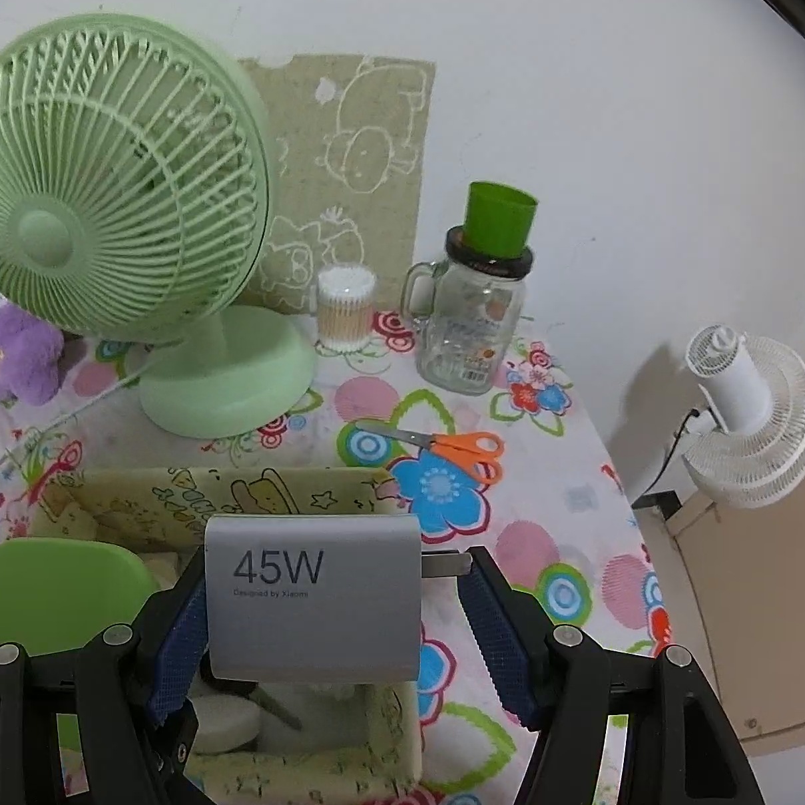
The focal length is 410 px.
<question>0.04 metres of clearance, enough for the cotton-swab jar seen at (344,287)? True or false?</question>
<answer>False.</answer>
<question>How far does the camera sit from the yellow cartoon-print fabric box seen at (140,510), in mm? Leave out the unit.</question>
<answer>213</answer>
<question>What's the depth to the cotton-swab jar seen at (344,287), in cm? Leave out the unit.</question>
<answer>34</answer>
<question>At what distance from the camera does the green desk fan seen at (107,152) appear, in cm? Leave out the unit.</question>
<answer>11</answer>
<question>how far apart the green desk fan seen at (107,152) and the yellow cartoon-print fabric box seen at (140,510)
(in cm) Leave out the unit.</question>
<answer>19</answer>
